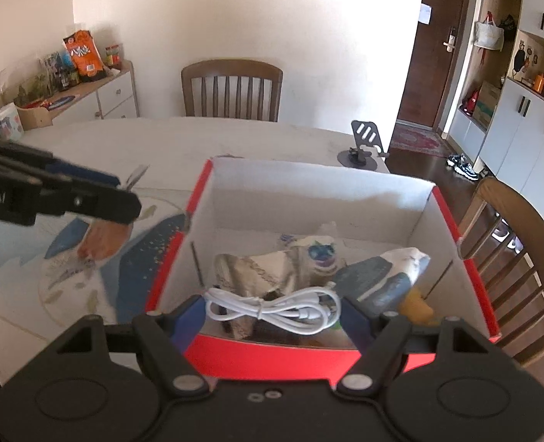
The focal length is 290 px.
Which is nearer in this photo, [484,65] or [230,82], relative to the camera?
[230,82]

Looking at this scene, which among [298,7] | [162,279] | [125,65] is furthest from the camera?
[125,65]

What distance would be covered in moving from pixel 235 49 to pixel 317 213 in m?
1.078

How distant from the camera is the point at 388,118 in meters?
1.245

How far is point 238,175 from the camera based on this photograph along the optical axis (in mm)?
334

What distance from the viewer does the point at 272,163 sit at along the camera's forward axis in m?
0.322

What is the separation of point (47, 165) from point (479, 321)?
1.193ft

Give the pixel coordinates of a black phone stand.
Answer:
(363, 148)

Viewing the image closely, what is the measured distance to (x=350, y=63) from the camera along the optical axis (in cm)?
109.7

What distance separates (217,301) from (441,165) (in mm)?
2622

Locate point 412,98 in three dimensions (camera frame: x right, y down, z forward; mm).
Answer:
(1481, -1321, 2575)

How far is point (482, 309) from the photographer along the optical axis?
0.192 m

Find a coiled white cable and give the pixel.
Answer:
(272, 307)

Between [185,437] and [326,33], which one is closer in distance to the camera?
[185,437]

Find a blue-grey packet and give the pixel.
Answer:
(380, 278)

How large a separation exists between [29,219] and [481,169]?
2.885 meters

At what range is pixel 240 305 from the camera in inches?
5.49

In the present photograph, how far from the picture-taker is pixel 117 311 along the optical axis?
0.936 ft

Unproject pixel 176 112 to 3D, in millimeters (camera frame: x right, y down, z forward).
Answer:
(-486, -556, 1326)

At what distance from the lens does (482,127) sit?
1.972 metres
